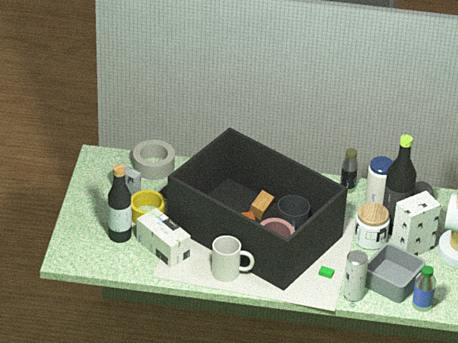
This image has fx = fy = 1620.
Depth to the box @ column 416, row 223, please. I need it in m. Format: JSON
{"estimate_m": 4.09}
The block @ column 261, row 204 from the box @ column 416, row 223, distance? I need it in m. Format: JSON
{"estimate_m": 0.42}
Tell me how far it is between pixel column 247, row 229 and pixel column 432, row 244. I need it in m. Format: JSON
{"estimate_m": 0.51}
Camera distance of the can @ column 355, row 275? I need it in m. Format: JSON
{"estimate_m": 3.99}
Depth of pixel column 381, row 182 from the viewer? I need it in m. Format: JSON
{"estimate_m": 4.22}
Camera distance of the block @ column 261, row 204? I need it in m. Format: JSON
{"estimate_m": 4.24}
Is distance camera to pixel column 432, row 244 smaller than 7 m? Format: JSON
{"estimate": true}
